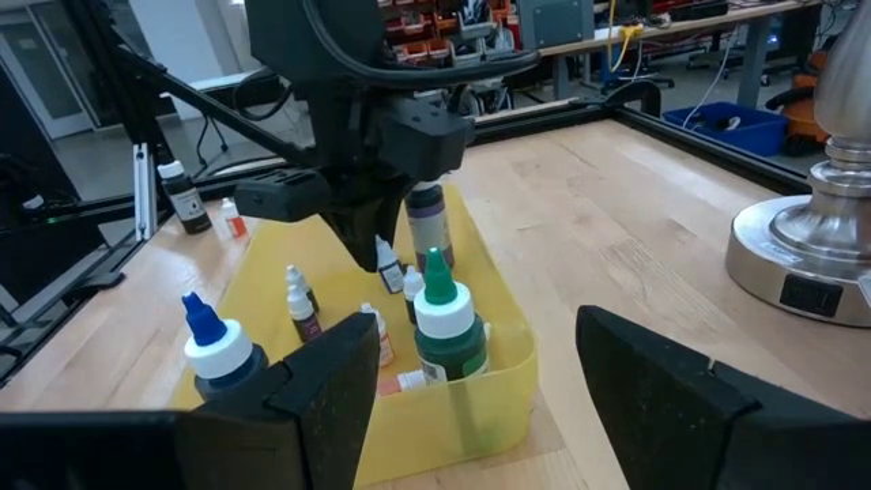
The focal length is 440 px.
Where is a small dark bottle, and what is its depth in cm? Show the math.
Position in the image: (180, 188)
Endpoints: (167, 163), (201, 230)
Span in the image = sqrt((201 - 167)^2 + (230 - 163)^2) = 75 px
True span ≈ 9.3 cm
Depth = focal length * true span / span in the image = 440 * 9.3 / 75 = 54.6 cm
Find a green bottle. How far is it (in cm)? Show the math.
Position in the image: (449, 334)
Endpoints: (430, 250), (459, 377)
Span in the image = sqrt((459 - 430)^2 + (377 - 250)^2) = 130 px
True span ≈ 6.0 cm
Depth = focal length * true span / span in the image = 440 * 6.0 / 130 = 20.3 cm
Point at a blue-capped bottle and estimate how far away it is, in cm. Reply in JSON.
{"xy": [227, 360], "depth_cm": 20.7}
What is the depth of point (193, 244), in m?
0.560
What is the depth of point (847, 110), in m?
0.255
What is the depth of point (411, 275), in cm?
32.8
